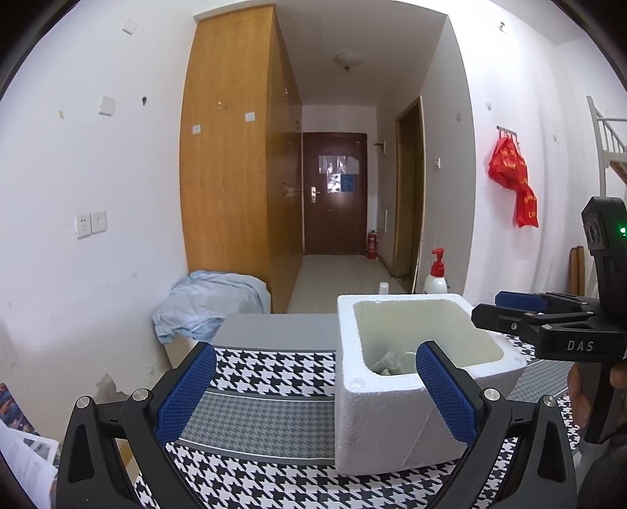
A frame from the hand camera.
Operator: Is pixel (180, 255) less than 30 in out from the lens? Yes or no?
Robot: no
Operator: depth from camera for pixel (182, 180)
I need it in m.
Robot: Close to 1.297 m.
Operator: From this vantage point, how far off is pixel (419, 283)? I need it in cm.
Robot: Roughly 217.1 cm.
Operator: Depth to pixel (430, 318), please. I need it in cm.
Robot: The camera is 30.0 cm from pixel (430, 318).
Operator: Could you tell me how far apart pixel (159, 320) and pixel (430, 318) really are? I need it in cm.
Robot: ~122.1 cm
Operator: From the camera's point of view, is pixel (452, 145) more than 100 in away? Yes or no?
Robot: no
